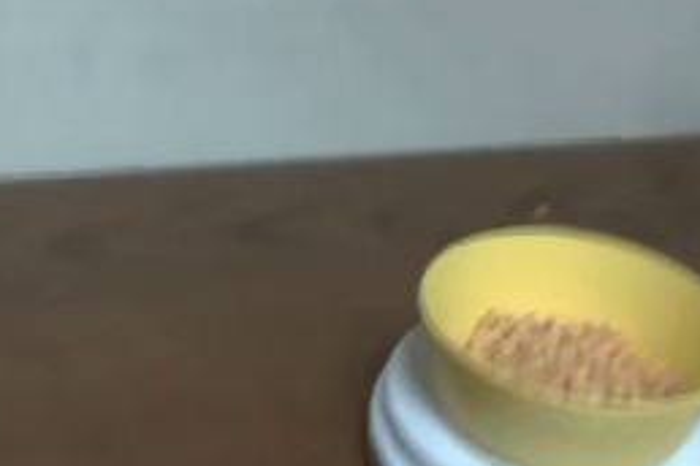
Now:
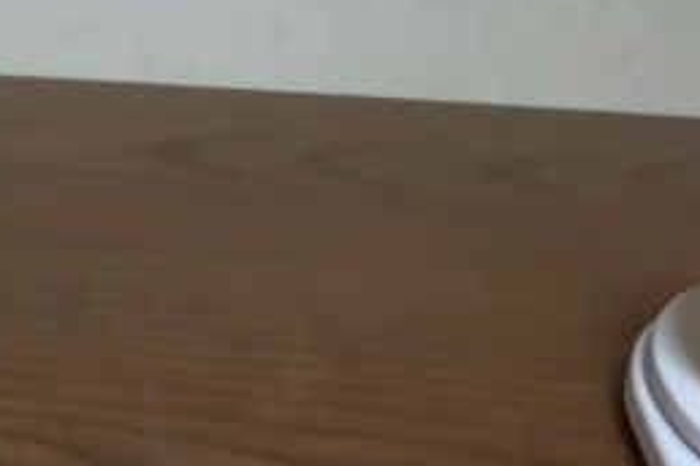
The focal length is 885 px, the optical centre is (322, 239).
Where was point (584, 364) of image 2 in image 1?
[336, 411]
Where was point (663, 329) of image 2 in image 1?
[396, 366]
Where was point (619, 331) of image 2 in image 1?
[364, 371]
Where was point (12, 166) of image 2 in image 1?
out of view
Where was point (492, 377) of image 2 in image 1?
[246, 442]
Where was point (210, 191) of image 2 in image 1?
out of view
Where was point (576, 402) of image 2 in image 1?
[329, 451]
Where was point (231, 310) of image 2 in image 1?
out of view
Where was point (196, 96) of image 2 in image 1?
out of view
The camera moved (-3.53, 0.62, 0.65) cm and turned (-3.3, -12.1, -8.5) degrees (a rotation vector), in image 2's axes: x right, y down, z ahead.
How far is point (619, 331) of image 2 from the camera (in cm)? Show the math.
Same point in image 1: (364, 371)
Lens distortion: small
Without the rotation = (364, 371) rotated by (3.3, 12.1, 8.5) degrees = (537, 341)
Parallax in x = 537 − 619 = -82 px
Pixels from centre = 537 − 322 = 215 px
Depth = (focal length × move right − pixels from centre × move ahead) ÷ parallax = (885 × (-3.53) − 215 × 0.65) ÷ (-82) = (-3124.05 − 139.75) ÷ (-82) = -3263.8 ÷ (-82) = 39.8 cm
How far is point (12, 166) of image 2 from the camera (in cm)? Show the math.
Same point in image 1: out of view, so can't triangulate
Depth ≈ 48.4 cm
